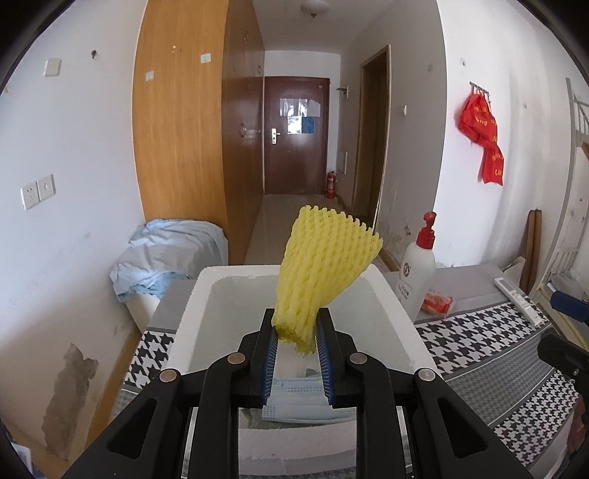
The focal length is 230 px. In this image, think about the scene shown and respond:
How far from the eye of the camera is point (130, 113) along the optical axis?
856mm

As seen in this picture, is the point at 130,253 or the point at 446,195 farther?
the point at 446,195

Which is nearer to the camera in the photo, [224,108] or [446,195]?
[224,108]

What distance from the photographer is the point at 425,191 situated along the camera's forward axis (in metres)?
1.258

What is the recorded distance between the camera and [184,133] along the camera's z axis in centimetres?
100.0

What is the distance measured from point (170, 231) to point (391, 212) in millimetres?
1665

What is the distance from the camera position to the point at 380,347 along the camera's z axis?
16.7cm

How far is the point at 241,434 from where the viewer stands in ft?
0.280

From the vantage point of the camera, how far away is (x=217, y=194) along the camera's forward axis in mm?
1205

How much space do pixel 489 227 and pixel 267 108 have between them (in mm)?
3296

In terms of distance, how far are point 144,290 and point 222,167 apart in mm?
756

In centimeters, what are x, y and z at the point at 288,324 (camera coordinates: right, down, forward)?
(-0.3, 3.0, 9.6)

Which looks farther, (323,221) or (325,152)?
(325,152)

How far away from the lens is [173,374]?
0.064 metres

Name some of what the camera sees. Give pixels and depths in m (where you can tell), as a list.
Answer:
- white foam box (191, 306): 0.168 m
- yellow foam net sleeve (324, 265)

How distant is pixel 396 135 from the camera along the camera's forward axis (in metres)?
1.529

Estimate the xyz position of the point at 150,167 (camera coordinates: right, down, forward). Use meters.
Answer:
(-0.866, -0.529, 1.069)

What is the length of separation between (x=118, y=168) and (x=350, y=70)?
299.3 cm
